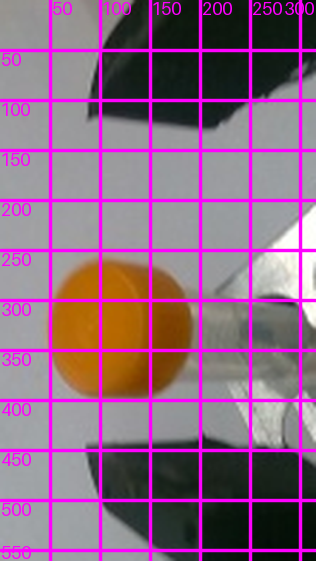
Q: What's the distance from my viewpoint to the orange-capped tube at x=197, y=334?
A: I'd estimate 96 mm.
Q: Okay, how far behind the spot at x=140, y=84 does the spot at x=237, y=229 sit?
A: The spot at x=237, y=229 is farther by 135 mm.
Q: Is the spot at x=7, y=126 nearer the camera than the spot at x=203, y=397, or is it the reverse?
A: The spot at x=203, y=397.
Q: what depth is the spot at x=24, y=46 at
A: Depth: 338 mm.
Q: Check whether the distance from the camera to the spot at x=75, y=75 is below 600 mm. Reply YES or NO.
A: YES
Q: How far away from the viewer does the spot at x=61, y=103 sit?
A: Estimated at 310 mm.
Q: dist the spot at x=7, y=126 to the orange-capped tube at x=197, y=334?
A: roughly 271 mm
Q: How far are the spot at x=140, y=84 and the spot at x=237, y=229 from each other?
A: That's roughly 139 mm.
